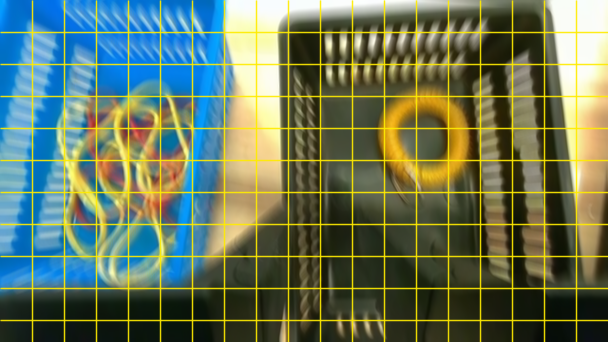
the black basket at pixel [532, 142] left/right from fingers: 3.4 inches to the right
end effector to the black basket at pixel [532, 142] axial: 1.2 inches
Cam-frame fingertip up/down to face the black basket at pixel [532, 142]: Up
